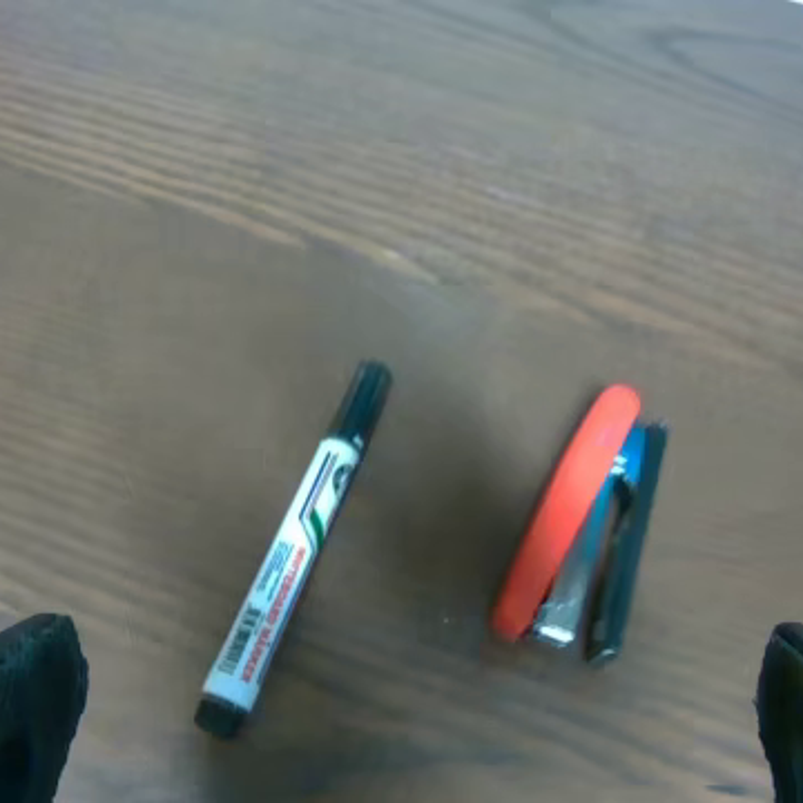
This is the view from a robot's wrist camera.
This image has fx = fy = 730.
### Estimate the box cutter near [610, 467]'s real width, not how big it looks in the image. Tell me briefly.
A gripper closing on the box cutter near [610, 467] needs an opening of about 4.1 cm.

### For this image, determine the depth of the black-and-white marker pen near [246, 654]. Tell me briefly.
The z-distance from the camera to the black-and-white marker pen near [246, 654] is 21.3 cm.

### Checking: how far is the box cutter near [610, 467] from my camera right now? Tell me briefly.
The box cutter near [610, 467] sits 25.7 cm from the camera.

